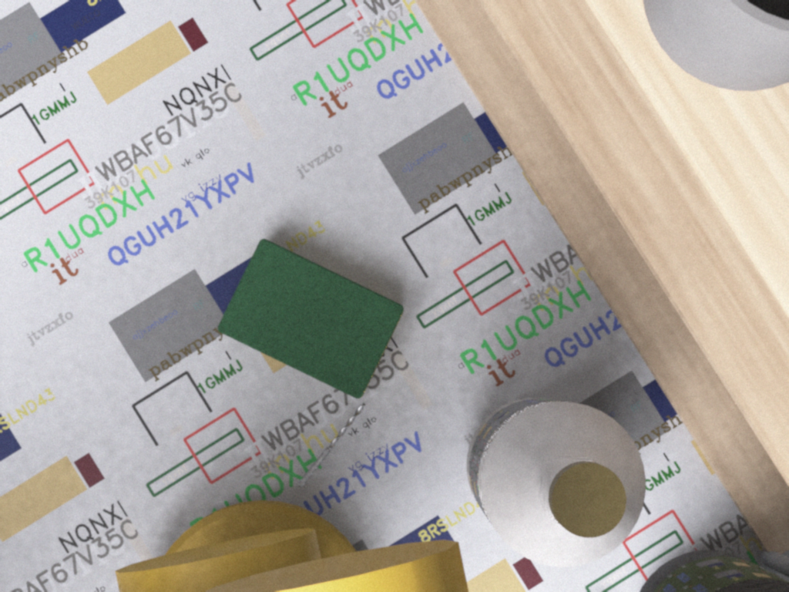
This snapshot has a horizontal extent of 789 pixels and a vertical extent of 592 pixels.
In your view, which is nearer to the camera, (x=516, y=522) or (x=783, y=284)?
(x=783, y=284)

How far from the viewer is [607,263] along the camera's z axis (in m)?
1.061

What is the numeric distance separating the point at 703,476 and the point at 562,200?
0.173 m

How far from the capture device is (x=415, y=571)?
0.641 meters

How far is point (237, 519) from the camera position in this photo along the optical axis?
1.030 meters

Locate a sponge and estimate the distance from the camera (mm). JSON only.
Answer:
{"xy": [310, 318], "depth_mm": 1037}

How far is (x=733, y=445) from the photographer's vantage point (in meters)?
1.056

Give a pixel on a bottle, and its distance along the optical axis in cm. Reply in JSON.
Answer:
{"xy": [556, 479], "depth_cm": 77.0}

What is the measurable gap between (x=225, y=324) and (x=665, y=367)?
0.244 meters

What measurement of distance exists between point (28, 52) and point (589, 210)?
12.91 inches

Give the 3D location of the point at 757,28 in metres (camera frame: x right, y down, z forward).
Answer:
(0.103, -0.076, 0.540)

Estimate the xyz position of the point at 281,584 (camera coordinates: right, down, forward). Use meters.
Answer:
(-0.039, 0.099, 0.653)

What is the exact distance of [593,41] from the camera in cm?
85.1

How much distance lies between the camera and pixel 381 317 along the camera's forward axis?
103.7 cm

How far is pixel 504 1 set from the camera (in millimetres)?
852

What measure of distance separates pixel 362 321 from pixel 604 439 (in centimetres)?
21.9

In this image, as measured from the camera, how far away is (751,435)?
3.466 feet

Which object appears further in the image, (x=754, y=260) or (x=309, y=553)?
(x=309, y=553)

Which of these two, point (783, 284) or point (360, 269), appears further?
point (360, 269)
